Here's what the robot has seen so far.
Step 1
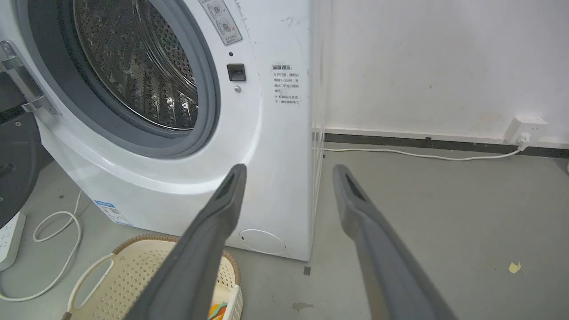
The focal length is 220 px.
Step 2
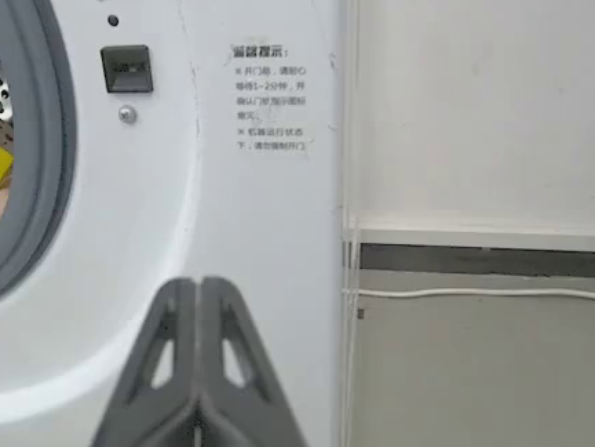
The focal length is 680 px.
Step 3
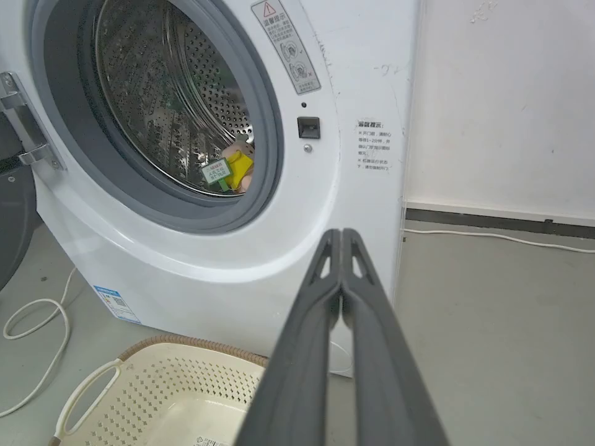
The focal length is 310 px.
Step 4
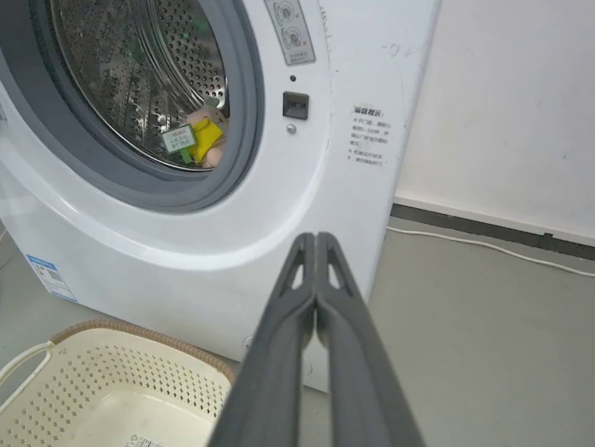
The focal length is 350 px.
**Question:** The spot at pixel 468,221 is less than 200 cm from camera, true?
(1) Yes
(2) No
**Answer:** 1

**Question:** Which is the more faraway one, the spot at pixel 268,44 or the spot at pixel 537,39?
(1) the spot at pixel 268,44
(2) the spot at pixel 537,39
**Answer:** 2

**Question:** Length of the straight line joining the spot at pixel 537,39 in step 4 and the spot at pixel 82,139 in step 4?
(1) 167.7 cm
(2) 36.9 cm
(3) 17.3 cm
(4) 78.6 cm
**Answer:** 4

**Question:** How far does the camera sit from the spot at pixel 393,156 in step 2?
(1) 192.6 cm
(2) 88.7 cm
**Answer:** 2

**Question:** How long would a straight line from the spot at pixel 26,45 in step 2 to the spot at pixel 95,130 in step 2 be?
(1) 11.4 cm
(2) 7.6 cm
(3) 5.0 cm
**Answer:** 3

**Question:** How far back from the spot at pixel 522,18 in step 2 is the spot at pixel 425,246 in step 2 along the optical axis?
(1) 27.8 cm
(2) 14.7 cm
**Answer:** 2

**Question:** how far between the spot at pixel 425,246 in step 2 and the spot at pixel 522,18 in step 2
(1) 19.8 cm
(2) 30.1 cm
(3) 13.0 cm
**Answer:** 2

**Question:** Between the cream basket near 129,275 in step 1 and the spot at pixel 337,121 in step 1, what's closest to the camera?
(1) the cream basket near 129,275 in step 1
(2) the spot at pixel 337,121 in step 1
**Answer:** 1

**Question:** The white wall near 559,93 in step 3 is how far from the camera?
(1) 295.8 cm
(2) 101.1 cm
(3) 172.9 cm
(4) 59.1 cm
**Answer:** 4

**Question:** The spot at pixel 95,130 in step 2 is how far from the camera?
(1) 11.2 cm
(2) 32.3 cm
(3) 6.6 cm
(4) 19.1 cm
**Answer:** 2

